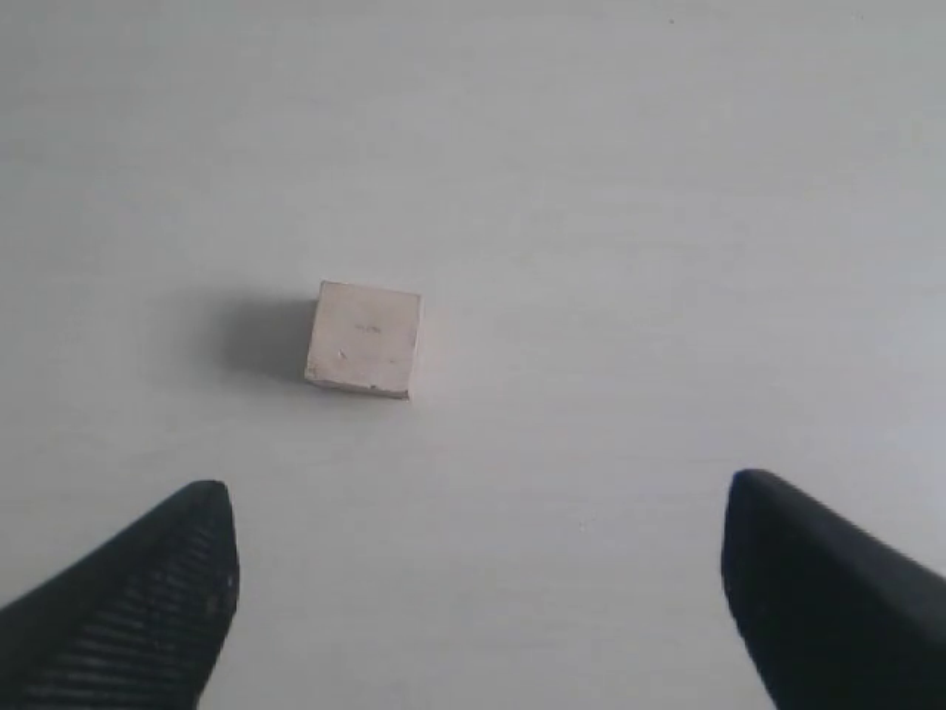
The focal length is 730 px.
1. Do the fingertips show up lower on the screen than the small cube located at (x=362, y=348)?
yes
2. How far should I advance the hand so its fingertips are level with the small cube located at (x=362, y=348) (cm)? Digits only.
15.9
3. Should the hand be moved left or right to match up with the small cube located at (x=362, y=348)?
left
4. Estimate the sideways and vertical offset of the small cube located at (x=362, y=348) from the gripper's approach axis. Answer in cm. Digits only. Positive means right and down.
-4.1, 3.2
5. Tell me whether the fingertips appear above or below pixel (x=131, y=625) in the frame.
above
